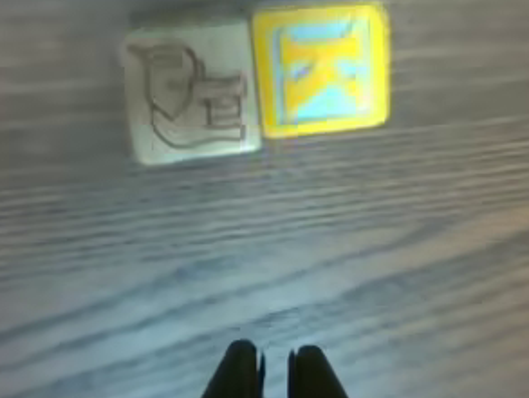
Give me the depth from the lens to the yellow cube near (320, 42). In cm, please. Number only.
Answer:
13.5
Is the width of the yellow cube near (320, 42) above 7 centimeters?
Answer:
No.
